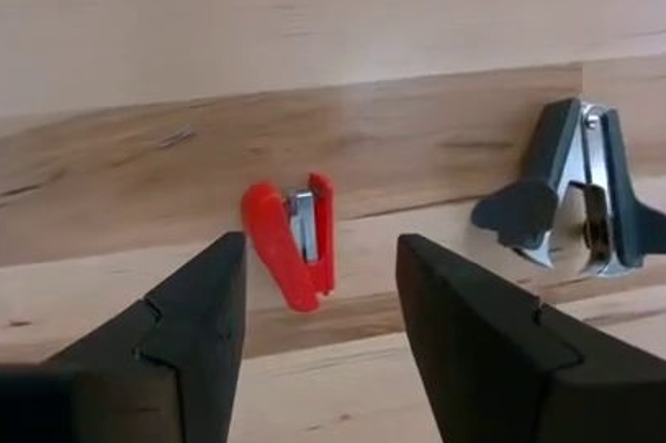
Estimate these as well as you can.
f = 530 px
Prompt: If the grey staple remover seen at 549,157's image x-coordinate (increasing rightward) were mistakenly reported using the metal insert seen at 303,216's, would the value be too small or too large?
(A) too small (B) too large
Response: A

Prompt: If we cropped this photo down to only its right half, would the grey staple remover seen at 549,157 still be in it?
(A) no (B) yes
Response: B

